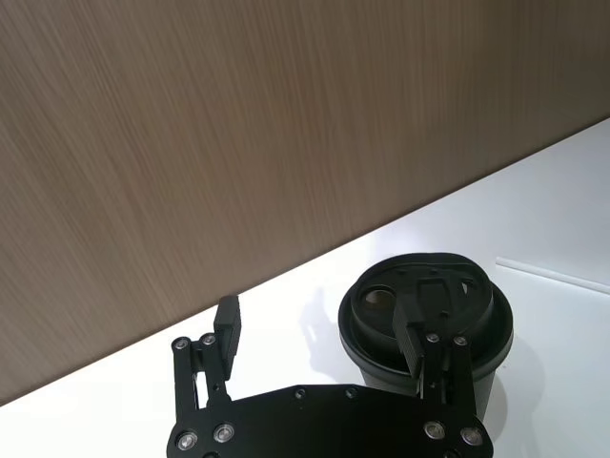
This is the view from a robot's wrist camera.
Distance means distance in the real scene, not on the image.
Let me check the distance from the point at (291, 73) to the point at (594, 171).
40.6 centimetres
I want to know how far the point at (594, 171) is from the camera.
47.2 centimetres
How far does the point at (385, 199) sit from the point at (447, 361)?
33.6 centimetres
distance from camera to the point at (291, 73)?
35.5 centimetres
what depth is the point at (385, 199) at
46.4 centimetres
